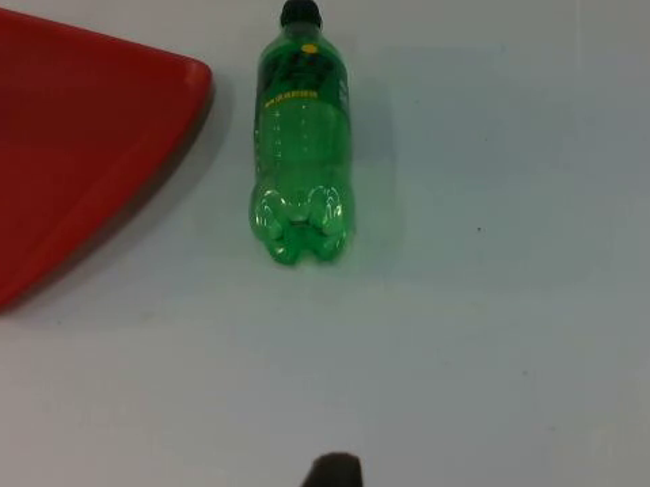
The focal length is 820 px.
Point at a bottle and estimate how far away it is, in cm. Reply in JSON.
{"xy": [301, 193], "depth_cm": 47.9}
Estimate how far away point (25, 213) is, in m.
0.54
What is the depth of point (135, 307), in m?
0.49
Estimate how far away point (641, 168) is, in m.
0.57
